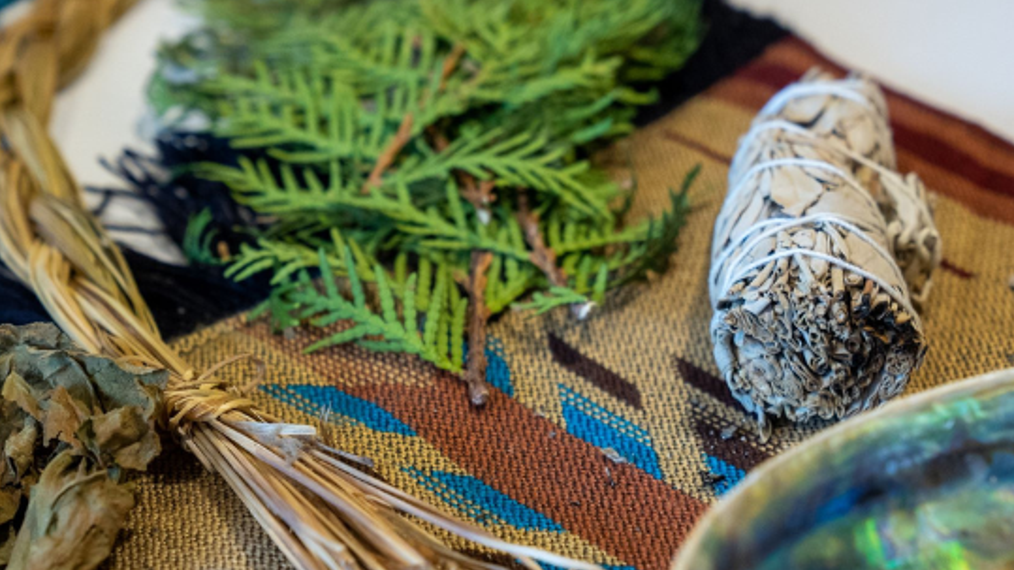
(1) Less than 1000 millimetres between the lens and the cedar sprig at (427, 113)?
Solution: yes
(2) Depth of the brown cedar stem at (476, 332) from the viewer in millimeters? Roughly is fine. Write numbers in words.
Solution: four hundred millimetres
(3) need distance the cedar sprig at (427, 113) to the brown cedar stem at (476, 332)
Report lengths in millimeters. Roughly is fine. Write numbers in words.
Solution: sixty-three millimetres
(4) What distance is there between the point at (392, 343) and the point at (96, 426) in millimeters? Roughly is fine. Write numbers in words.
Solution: seventy millimetres
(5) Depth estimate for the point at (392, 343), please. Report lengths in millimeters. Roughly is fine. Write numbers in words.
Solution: three hundred ninety-one millimetres
